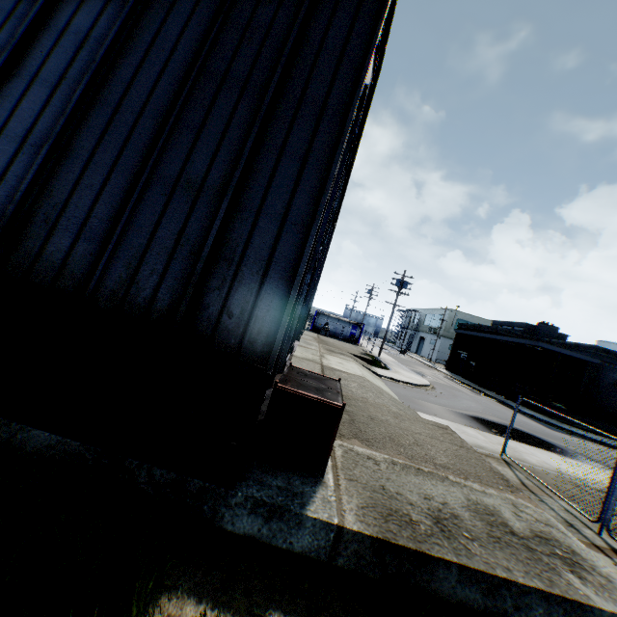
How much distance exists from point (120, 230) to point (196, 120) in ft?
7.36

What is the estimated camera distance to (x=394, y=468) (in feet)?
19.9

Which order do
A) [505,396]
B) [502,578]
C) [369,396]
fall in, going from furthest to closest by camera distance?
[505,396], [369,396], [502,578]

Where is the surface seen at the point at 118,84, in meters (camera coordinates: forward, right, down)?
(5.26, -3.25, -3.82)

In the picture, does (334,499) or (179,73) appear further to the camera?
(179,73)

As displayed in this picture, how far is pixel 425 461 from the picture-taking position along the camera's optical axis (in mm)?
6875

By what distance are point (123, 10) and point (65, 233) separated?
4421 millimetres

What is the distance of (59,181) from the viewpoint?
4.82m

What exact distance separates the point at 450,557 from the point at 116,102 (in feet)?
27.7

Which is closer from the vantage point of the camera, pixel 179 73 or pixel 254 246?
pixel 254 246

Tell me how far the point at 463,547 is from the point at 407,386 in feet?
57.6

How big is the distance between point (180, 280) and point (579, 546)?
7.89 metres

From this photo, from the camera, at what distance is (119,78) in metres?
5.29

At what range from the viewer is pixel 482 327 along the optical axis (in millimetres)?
38469

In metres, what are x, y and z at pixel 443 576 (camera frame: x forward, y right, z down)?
(3.91, 1.72, 3.40)

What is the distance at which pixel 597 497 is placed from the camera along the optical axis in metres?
9.48

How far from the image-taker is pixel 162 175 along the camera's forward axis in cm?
493

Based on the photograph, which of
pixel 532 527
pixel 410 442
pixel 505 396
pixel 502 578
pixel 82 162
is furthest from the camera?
pixel 505 396

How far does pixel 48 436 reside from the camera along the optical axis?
4000mm

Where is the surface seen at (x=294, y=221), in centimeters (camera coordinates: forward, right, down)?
(487, -22, -138)

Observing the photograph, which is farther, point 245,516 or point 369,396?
point 369,396

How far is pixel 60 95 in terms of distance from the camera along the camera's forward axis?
16.9 ft

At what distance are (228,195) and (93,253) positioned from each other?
218 cm
